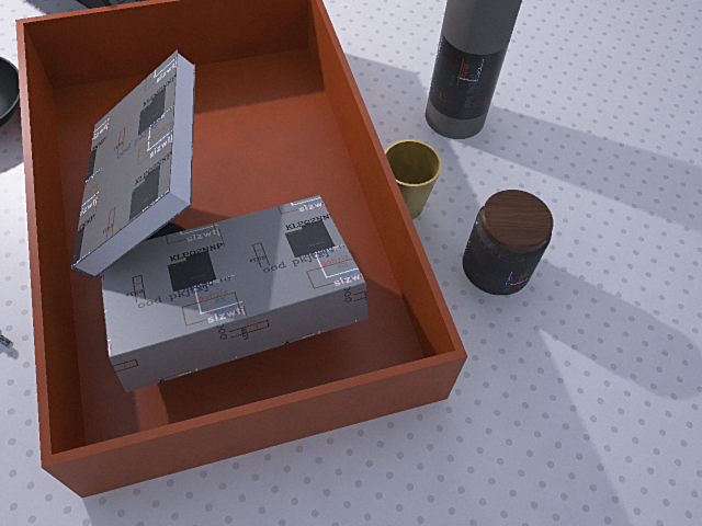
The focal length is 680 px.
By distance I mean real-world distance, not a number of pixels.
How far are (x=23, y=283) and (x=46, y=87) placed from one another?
295mm

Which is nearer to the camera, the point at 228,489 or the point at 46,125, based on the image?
the point at 228,489

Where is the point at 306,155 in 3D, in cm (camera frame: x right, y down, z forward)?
(-6.1, -15.0, 93.5)

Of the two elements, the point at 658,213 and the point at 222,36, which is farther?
the point at 222,36

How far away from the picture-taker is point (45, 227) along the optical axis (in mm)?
754

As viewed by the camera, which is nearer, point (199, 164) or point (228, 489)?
point (228, 489)

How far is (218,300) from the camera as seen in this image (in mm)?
672

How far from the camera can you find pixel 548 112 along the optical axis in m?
1.002

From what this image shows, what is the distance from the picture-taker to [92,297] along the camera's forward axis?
31.74 inches

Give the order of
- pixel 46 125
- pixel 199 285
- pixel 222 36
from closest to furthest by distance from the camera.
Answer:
pixel 199 285 < pixel 46 125 < pixel 222 36

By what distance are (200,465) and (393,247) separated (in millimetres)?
329

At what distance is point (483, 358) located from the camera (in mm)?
791

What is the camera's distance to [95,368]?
76.0 centimetres

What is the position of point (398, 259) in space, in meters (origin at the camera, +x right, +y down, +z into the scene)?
(0.056, -0.005, 0.800)

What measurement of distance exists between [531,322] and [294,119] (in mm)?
435

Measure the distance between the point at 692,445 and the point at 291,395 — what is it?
456mm

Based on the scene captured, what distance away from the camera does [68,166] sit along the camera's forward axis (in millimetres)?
907

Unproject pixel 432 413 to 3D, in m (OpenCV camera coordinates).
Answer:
(0.091, 0.168, 0.753)

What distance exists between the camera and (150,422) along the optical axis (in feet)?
2.398

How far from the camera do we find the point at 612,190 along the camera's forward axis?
93.1cm

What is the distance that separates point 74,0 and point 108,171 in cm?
49.6

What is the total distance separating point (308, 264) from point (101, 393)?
0.903ft

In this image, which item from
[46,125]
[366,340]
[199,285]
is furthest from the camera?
[46,125]
